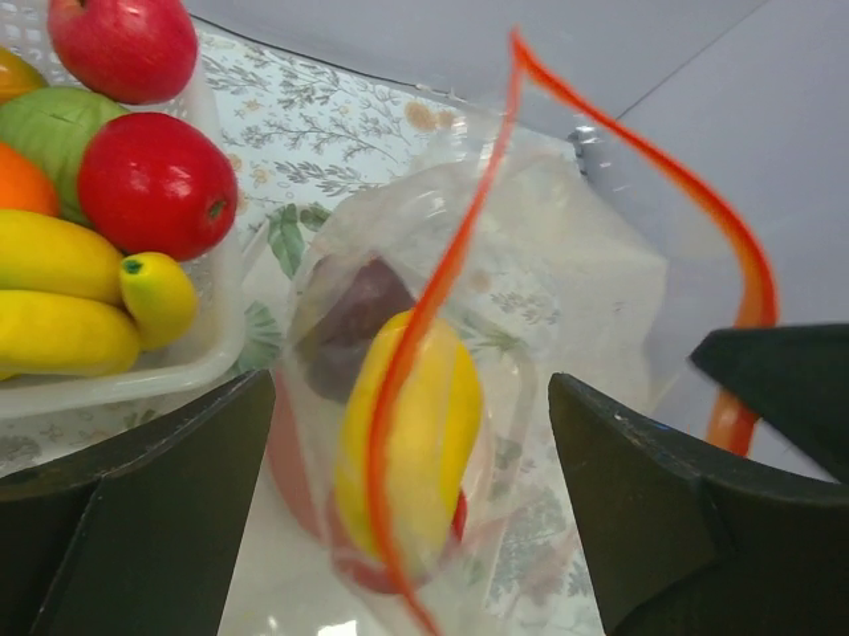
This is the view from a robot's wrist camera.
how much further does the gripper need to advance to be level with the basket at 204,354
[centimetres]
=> 9.1cm
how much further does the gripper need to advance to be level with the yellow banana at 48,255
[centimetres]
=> 7.4cm
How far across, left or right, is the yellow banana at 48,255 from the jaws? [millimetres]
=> left: 149mm
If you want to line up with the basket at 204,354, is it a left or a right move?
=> left
